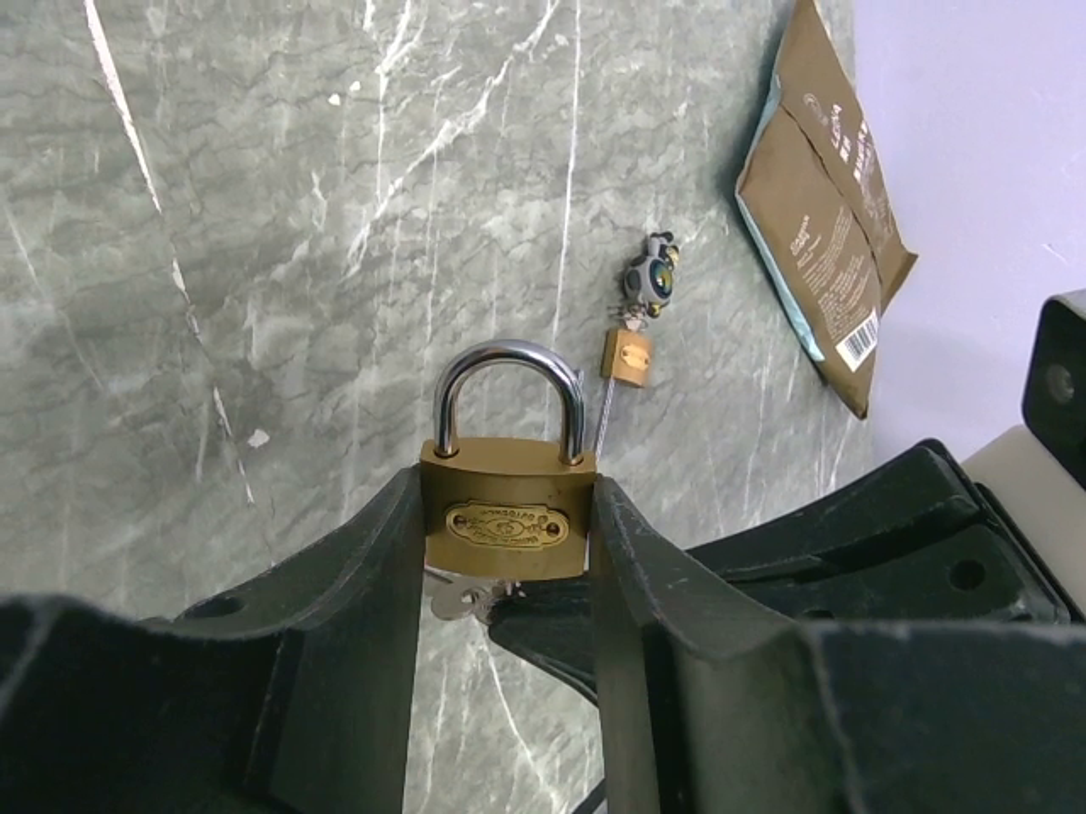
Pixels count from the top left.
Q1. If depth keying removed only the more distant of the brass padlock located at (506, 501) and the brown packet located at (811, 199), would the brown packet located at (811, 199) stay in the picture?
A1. no

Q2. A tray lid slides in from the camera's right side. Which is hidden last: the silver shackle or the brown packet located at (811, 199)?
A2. the silver shackle

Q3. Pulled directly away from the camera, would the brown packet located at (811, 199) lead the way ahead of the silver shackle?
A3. yes

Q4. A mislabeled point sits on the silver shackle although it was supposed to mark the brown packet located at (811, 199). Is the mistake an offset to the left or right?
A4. left

